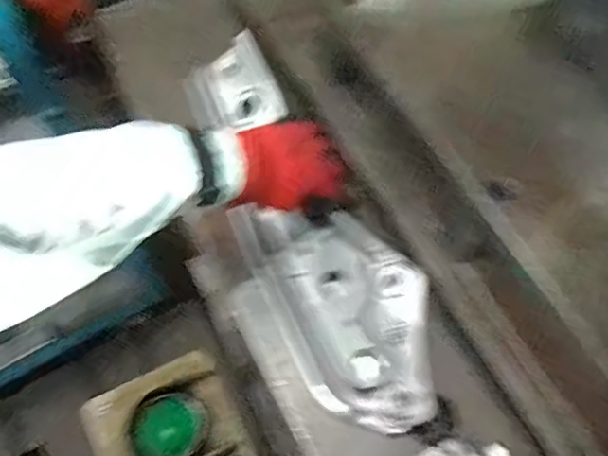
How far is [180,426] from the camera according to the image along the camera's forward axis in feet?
1.857

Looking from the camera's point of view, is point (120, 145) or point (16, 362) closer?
point (120, 145)

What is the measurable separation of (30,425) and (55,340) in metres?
0.232

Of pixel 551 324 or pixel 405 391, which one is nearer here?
pixel 551 324

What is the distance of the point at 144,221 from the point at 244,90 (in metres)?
0.266

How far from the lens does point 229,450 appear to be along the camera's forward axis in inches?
22.81

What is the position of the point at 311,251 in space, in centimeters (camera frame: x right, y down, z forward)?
(0.7, 2.2, 51.0)

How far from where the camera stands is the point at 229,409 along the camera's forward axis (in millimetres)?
612

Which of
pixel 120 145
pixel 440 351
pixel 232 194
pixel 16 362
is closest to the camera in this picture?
pixel 120 145

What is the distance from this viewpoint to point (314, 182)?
1.527ft

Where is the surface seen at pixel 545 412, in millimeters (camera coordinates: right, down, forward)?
(214, 163, 468)

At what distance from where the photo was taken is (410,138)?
1.720 feet

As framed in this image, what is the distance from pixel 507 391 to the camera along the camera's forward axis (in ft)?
1.596

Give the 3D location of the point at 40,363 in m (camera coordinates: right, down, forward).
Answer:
(-0.674, 0.347, 1.348)

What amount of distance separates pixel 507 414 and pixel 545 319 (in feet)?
0.443

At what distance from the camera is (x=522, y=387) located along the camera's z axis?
1.579 ft

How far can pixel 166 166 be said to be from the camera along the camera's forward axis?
37.3cm

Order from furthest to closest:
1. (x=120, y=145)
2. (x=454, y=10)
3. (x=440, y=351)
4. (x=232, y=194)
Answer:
(x=454, y=10) → (x=440, y=351) → (x=232, y=194) → (x=120, y=145)

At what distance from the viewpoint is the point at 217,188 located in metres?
0.399

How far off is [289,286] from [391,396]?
0.460 ft

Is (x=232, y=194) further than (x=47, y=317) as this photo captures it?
No

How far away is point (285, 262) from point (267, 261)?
0.018m

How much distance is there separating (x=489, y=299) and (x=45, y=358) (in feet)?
4.010
